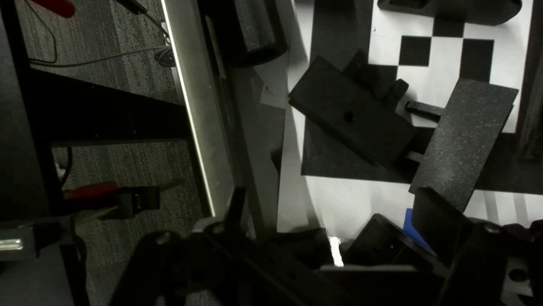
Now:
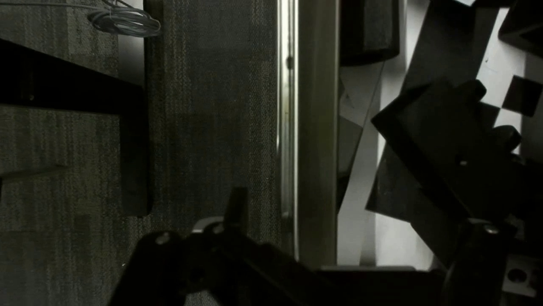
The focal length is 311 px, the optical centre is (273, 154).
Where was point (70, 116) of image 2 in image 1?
[143, 151]
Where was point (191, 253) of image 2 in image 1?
on the gripper
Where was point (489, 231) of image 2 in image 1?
on the gripper
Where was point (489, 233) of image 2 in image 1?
on the gripper
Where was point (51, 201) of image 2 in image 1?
[142, 230]
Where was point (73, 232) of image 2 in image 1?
hidden
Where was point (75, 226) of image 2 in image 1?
hidden
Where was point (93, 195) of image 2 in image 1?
[177, 217]
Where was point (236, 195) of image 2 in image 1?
on the gripper
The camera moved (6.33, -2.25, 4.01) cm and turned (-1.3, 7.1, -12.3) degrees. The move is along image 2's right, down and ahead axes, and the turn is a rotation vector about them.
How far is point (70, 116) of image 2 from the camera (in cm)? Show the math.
Same point in image 1: (143, 151)
Lens distortion: small
Corrected for the turn = (143, 151) rotated by (1.3, -7.1, 12.3) degrees = (100, 110)
Shift in x = 100 - 70 = 30 px
Pixels from centre = 100 - 273 = -173 px
Depth = (focal length · move right - pixels from centre · move ahead) / shift = (311 · 6.33 - (-173) · 4.01) / 30 = (1968.63 - (-693.73)) / 30 = 2662.36 / 30 = 88.7 cm
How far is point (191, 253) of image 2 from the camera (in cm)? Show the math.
Same point in image 1: it moves with the camera, so can't triangulate
Depth ≈ 11.0 cm
